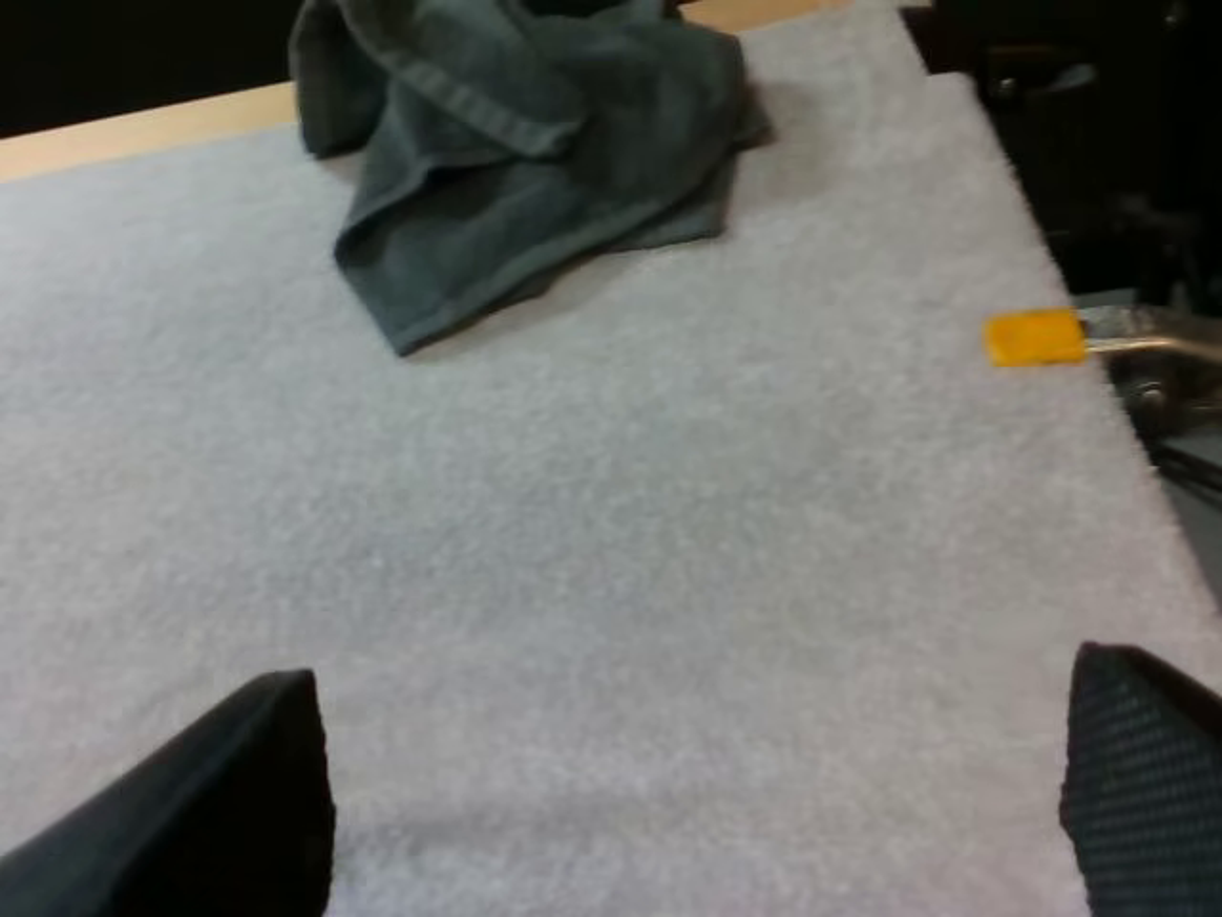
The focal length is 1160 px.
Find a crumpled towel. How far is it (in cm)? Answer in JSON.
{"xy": [526, 155], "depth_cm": 56.5}
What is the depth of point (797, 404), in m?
0.462
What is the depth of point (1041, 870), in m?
0.328
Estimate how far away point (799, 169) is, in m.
0.564
